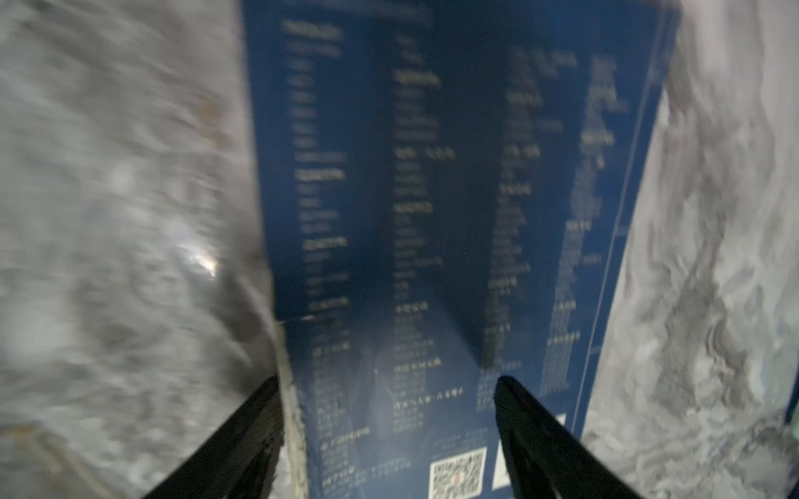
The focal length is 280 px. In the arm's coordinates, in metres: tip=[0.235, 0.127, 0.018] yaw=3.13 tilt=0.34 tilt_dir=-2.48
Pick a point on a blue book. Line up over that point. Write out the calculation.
Blue book: pixel (453, 125)
Spot straight below the gripper: (391, 385)
Offset right in the image ~ 0.020 m
Offset up in the image ~ 0.083 m
Image right, in the arm's axes = (cos(yaw), sin(yaw)) = (cos(3.13), sin(3.13)) = (-1.000, 0.012)
Image up, in the arm's axes = (-sin(yaw), cos(yaw)) = (-0.012, -1.000)
Move = offset right * image right + offset up * image up = 0.020 * (-1.000, 0.012) + 0.083 * (-0.012, -1.000) = (-0.021, -0.083) m
Target = tip + move = (0.235, 0.127) + (-0.021, -0.083) = (0.214, 0.044) m
Distance to move = sqrt((-0.021)**2 + (-0.083)**2) = 0.086 m
Lined up before the move (within 0.02 m)? 0.086 >= 0.02, so no
